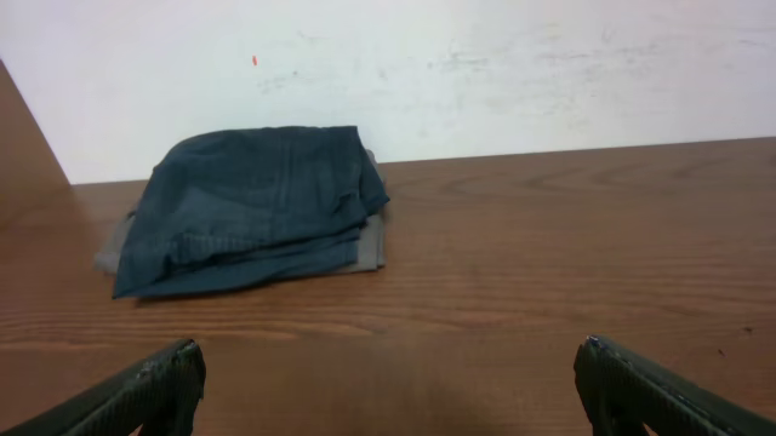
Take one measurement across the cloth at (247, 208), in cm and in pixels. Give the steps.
True size ≈ 25.9 cm
Edge pixels: (135, 219), (386, 195)
Size in the image = √((386 − 135)² + (219 − 195)²) = 252 px
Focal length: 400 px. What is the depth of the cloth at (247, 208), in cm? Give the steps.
Distance from the camera = focal length × true size / size in the image = 400 × 25.9 / 252 = 41.1 cm
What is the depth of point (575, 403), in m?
0.258
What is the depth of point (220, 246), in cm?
36.7
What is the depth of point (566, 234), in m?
0.417
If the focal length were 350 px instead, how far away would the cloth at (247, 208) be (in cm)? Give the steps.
Distance from the camera = focal length × true size / size in the image = 350 × 25.9 / 252 = 36.0 cm
